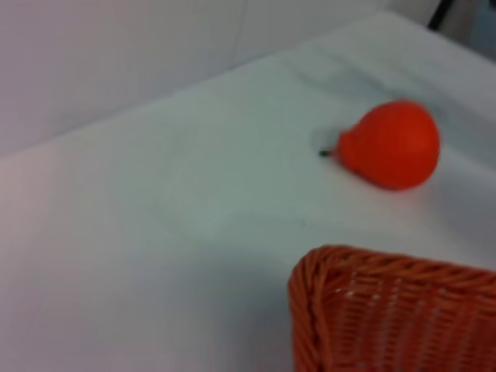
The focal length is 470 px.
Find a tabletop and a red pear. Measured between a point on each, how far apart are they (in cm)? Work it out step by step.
Tabletop: pixel (156, 218), depth ≈ 37.0 cm
Red pear: pixel (391, 144), depth ≈ 43.0 cm
Gap across the image ≈ 21.2 cm
Depth gap = 43.0 - 37.0 = 6.0 cm
Total distance = √(gap across the image² + depth gap²) = √(21.2² + 6.0²) = 22.0 cm
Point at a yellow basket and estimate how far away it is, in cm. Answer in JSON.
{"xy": [387, 318], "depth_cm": 30.7}
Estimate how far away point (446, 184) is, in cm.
49.9
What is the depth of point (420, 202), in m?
0.47
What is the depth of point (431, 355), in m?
0.32
